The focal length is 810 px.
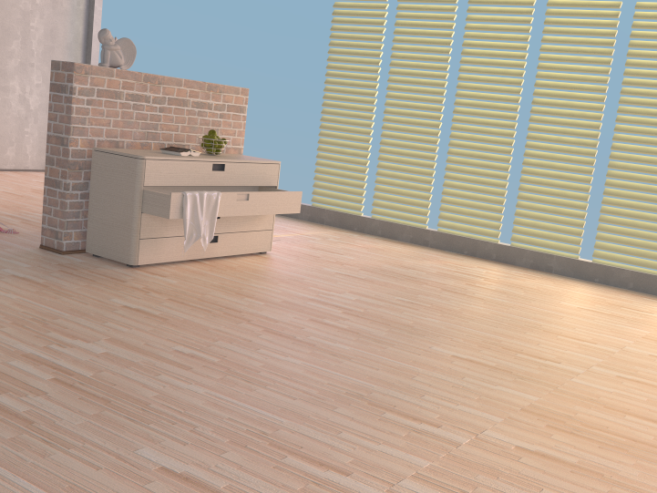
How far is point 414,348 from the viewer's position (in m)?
3.48

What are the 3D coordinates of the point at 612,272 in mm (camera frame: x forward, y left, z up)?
(5640, -2014, -181)

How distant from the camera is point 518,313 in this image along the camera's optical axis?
4.42 m

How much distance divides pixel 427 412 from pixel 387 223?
4.07 meters

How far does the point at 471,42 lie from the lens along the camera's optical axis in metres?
6.21

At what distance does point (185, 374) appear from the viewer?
2826 mm

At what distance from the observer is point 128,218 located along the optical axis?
441 centimetres

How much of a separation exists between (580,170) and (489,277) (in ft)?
3.60

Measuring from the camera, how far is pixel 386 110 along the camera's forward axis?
21.9 feet

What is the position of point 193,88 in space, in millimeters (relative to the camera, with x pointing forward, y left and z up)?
(5153, 849, 994)

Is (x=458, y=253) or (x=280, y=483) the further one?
(x=458, y=253)

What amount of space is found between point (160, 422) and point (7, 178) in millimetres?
6020

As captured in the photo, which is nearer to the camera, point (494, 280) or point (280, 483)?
point (280, 483)

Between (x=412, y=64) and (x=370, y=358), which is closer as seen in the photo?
(x=370, y=358)

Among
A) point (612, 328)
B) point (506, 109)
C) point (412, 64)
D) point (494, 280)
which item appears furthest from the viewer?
point (412, 64)

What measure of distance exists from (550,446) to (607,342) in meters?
1.62

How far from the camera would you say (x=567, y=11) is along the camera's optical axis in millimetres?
5757

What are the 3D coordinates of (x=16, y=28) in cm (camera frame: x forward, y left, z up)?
(810, 306, 214)

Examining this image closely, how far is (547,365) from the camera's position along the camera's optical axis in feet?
11.3

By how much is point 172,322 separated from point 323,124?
154 inches

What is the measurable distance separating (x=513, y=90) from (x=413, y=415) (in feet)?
12.9

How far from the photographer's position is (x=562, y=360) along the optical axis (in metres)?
3.56

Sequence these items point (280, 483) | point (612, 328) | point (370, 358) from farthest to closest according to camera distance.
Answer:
point (612, 328) → point (370, 358) → point (280, 483)
